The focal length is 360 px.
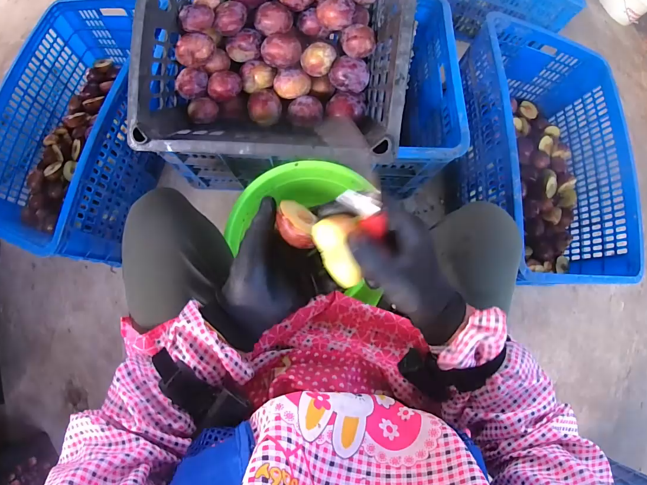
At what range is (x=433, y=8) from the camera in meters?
0.590

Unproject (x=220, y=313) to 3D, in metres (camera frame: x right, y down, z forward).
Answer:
(-0.102, 0.069, 0.343)

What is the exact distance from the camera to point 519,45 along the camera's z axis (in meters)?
0.649

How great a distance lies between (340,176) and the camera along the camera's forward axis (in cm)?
58.0

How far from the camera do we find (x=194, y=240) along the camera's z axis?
18.40 inches

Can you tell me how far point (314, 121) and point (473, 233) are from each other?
30.6 cm

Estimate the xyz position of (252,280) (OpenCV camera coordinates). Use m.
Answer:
(-0.070, 0.037, 0.352)

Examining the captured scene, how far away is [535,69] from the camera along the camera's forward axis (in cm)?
71.1

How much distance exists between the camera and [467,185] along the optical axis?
2.379ft

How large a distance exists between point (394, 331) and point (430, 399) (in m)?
0.097

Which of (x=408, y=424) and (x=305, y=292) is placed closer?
(x=408, y=424)

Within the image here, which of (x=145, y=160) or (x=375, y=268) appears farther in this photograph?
(x=145, y=160)

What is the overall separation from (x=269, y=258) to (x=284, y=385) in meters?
0.132

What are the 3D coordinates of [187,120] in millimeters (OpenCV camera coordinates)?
(-224, -203, 549)

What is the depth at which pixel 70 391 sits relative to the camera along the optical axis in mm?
705

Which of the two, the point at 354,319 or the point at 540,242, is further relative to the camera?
the point at 540,242

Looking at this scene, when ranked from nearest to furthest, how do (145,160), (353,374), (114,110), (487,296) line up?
(353,374), (487,296), (114,110), (145,160)

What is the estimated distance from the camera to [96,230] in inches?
23.77

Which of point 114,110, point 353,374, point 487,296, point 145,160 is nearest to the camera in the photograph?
point 353,374

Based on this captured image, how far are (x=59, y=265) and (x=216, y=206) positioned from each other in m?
0.459

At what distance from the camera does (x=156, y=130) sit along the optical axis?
43.3cm

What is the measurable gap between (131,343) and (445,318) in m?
0.371

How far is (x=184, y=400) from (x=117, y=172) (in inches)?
20.09
